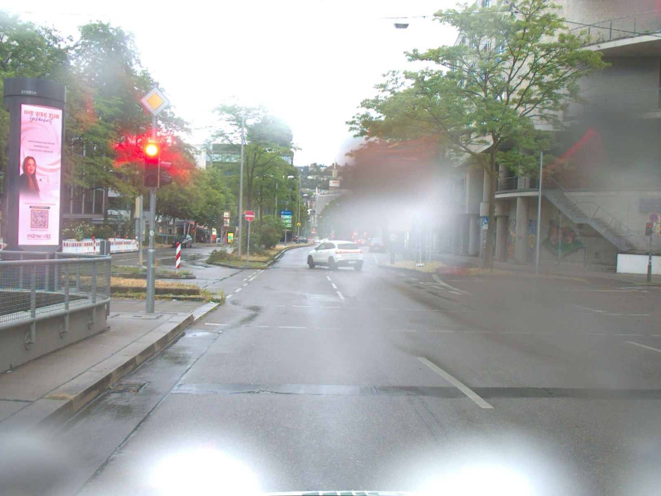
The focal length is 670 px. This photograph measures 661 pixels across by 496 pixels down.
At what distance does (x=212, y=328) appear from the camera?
1192 centimetres

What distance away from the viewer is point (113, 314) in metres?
12.0

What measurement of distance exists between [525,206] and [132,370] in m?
41.8

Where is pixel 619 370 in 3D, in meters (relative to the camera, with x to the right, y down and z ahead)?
(3.70, 1.51, 8.63)

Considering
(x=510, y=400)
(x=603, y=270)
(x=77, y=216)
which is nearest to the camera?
(x=510, y=400)

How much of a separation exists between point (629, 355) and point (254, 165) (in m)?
40.8

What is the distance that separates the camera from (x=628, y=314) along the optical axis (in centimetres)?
1631

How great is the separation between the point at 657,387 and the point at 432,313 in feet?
27.2

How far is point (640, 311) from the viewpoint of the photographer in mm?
17498

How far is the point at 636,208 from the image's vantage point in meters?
40.2

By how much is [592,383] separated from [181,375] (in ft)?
15.7

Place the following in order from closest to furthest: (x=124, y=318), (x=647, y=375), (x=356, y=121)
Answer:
(x=647, y=375) < (x=124, y=318) < (x=356, y=121)

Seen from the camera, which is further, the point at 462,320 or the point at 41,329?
the point at 462,320

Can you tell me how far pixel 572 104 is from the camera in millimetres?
42570

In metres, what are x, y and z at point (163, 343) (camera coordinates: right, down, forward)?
(-2.44, 1.33, 9.73)

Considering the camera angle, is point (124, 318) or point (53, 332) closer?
point (53, 332)

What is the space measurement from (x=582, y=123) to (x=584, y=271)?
9.89 m

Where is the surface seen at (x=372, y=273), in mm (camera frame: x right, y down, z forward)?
(2155, 1257, 34044)

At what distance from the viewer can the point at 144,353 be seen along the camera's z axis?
28.1 ft

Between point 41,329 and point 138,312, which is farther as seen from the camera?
point 138,312

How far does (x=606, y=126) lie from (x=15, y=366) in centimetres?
4166

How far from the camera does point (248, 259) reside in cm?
4212

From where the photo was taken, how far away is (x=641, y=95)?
1657 inches
